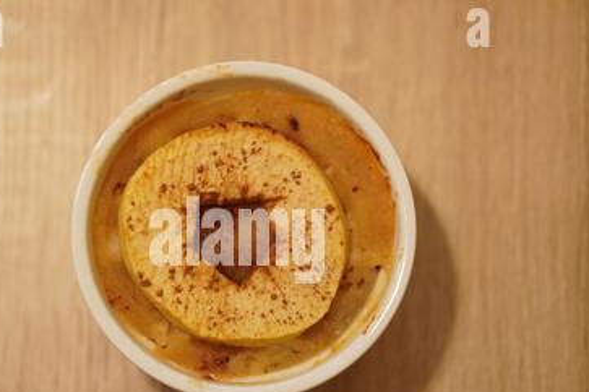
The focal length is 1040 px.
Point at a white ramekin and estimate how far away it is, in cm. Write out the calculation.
Location: (335, 357)
Edges: (101, 324), (390, 143)
Apparent size = sqrt((390 - 101)^2 + (324 - 143)^2) = 341 px
Physical size: about 9.4 cm
Distance from the camera = focal length * physical size / apparent size = 1040 * 9.4 / 341 = 28.7 cm
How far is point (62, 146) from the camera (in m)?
0.325
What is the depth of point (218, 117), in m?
0.298
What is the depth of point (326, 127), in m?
0.297
